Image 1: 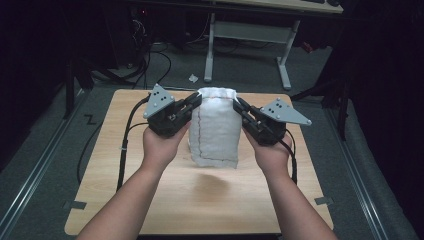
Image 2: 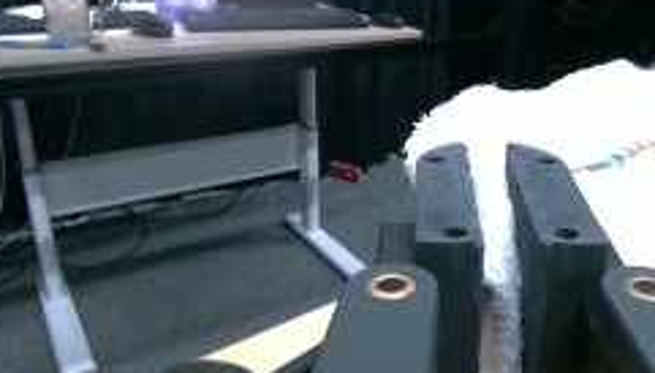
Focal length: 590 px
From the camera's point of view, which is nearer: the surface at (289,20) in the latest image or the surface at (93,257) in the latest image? surface at (289,20) in the latest image
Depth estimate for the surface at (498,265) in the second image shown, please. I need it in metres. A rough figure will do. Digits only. 0.1
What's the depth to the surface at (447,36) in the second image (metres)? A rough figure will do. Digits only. 1.4
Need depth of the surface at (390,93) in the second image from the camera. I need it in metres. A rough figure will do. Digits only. 2.5
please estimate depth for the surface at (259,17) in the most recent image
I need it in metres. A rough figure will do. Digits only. 1.5
